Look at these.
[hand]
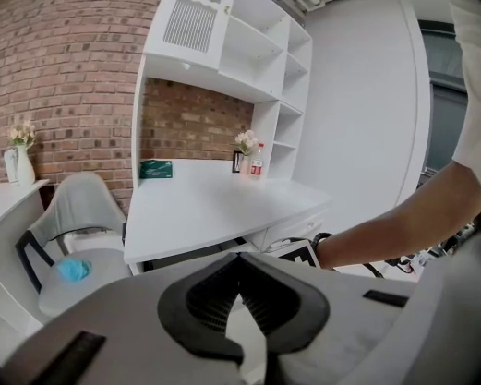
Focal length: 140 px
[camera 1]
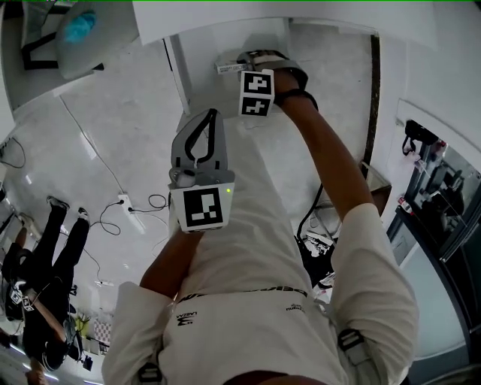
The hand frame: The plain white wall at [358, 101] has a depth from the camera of 77 centimetres.
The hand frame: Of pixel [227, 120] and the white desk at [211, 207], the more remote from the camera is pixel [227, 120].
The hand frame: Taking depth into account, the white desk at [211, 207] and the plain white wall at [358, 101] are 133 centimetres apart.
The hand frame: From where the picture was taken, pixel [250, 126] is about 103 centimetres away.
